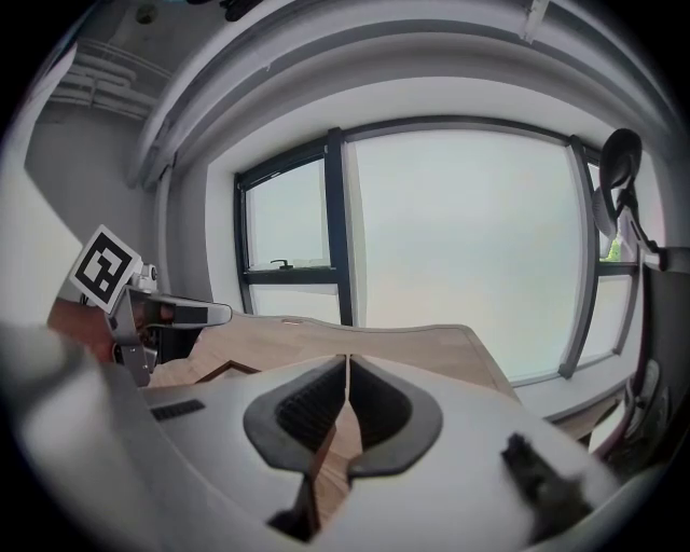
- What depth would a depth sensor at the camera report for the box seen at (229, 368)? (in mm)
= 227
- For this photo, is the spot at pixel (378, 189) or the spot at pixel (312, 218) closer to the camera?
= spot at pixel (378, 189)
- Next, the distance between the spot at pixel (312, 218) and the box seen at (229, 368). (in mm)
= 973
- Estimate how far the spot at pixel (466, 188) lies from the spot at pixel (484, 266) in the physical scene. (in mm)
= 449
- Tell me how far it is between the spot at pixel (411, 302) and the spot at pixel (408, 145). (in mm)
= 940
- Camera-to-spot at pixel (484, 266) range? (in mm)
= 750
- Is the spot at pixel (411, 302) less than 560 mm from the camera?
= no
